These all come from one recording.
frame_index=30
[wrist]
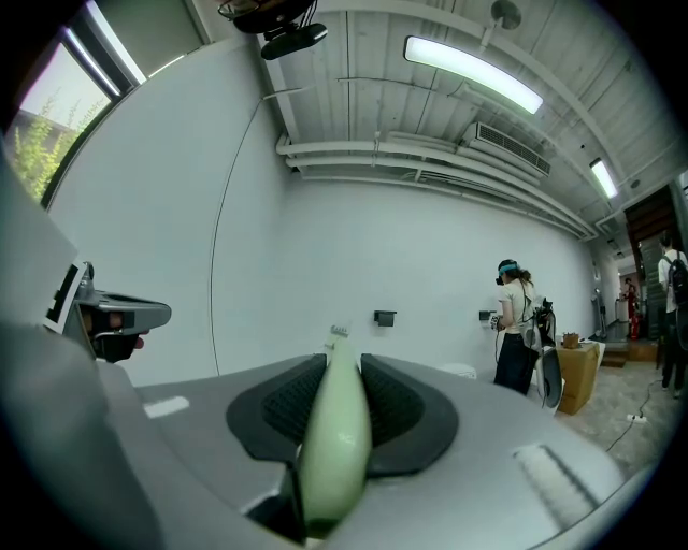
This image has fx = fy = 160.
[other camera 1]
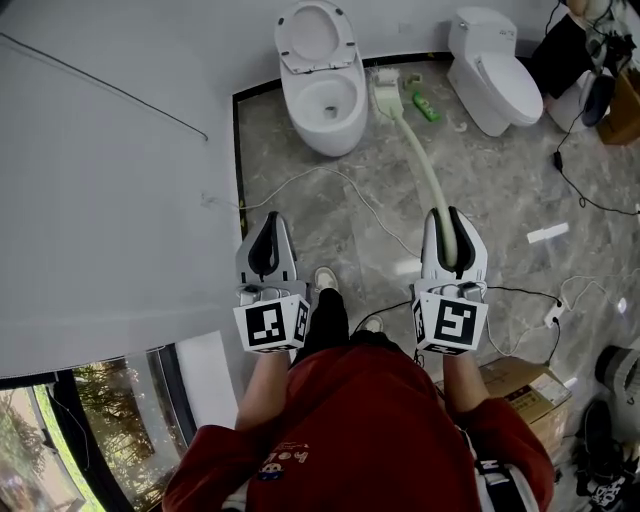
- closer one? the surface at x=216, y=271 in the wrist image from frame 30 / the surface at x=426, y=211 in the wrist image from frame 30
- The surface at x=216, y=271 in the wrist image from frame 30
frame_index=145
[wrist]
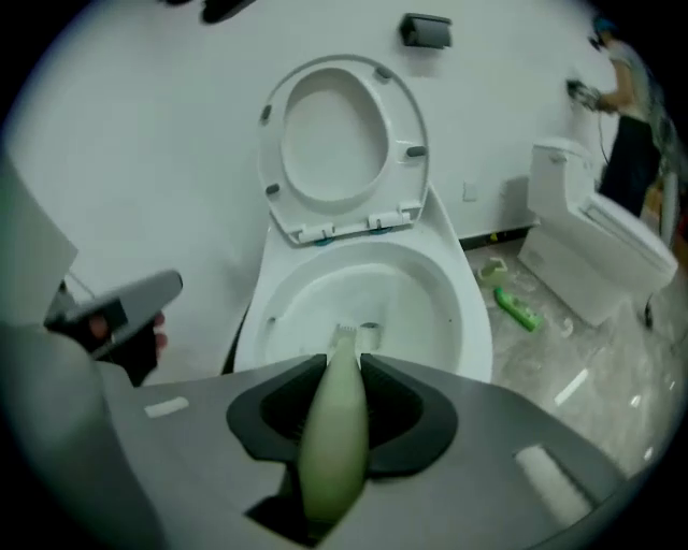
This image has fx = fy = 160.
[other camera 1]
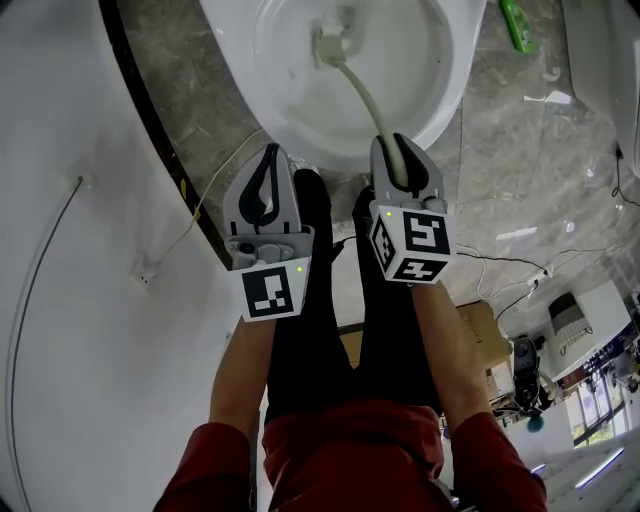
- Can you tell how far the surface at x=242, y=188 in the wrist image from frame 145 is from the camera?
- 0.60 m
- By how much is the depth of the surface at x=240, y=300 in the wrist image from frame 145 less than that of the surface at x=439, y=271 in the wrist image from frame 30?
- 0.66 m
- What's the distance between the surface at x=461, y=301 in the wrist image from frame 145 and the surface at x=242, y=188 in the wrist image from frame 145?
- 0.84 m
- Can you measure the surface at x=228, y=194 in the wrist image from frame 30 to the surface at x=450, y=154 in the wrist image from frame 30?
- 1.87 m
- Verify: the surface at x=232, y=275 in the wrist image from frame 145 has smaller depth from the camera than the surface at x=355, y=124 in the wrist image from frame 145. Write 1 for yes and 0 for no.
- 0
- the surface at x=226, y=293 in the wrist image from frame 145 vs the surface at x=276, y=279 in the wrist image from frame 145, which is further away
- The surface at x=226, y=293 in the wrist image from frame 145
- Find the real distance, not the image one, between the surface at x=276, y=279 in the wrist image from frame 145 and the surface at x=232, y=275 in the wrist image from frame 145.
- 0.63 m
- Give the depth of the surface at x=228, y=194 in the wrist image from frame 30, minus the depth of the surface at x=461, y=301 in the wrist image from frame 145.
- 0.65 m
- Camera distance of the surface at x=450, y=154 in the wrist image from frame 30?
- 1.16 m
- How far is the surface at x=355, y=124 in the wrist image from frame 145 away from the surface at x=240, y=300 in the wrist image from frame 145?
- 0.89 m
